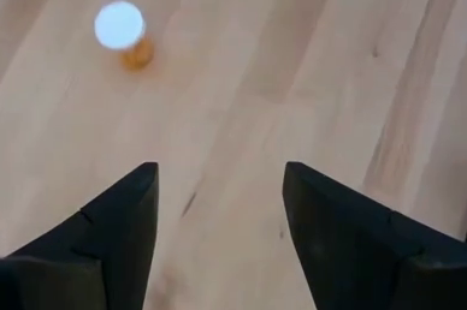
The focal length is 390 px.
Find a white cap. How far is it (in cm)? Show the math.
Position in the image: (120, 23)
Edges: (96, 35), (141, 16)
Size in the image = √((141 - 96)² + (35 - 16)²) = 49 px
Actual size ≈ 4.4 cm
Depth = focal length × actual size / size in the image = 390 × 4.4 / 49 = 35.0 cm
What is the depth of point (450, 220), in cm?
34.4
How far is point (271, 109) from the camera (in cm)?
38.2
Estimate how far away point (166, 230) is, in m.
0.366
